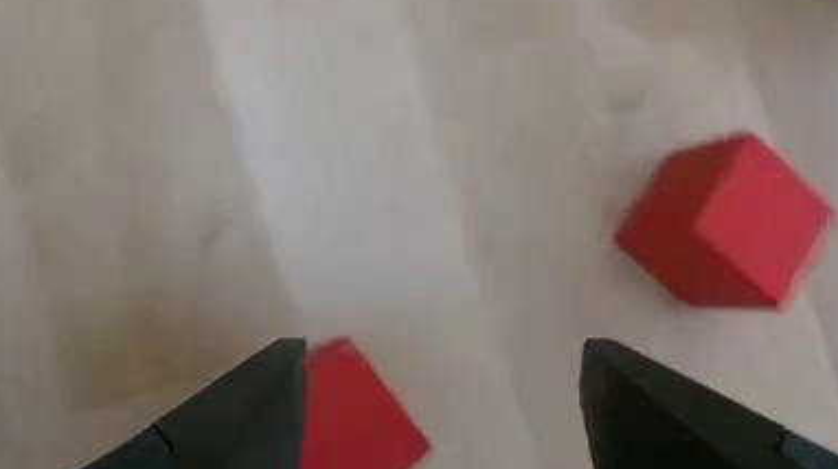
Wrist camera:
Locate a red block and estimate the distance from the camera (mm). (358, 435), 138 millimetres
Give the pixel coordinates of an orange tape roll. I can't find the orange tape roll in this picture.
